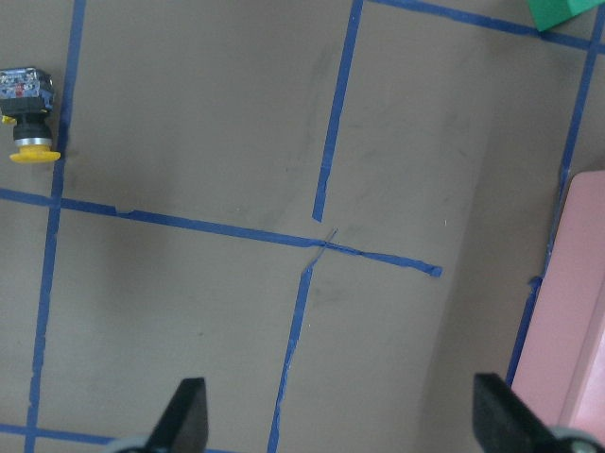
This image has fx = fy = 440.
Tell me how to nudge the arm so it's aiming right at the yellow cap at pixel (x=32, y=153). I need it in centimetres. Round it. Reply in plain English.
Translate 24 cm to the left and 10 cm up.
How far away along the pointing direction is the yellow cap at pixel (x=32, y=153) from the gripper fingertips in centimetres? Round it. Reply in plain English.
Approx. 22 cm.
